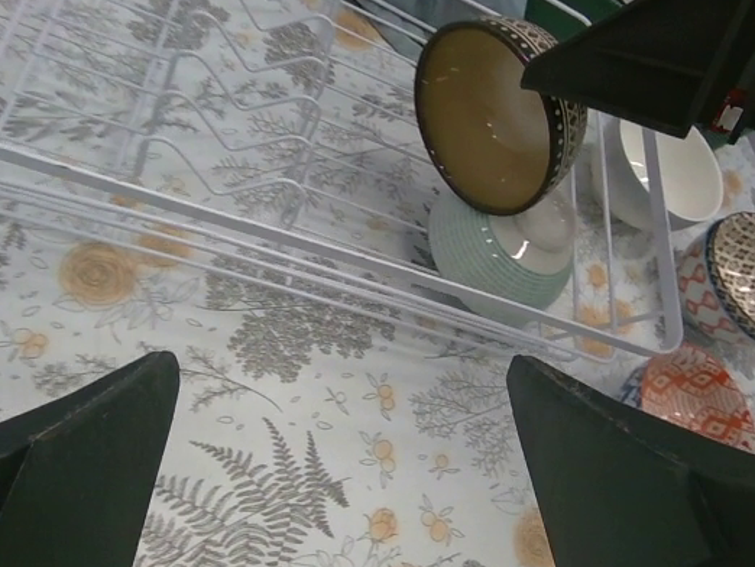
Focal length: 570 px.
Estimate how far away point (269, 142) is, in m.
0.39
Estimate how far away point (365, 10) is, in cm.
46.7
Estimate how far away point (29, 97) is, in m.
0.34
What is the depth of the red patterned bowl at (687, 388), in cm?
40.2
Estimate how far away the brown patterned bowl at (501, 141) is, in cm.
30.0
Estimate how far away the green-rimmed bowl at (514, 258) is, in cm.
36.6
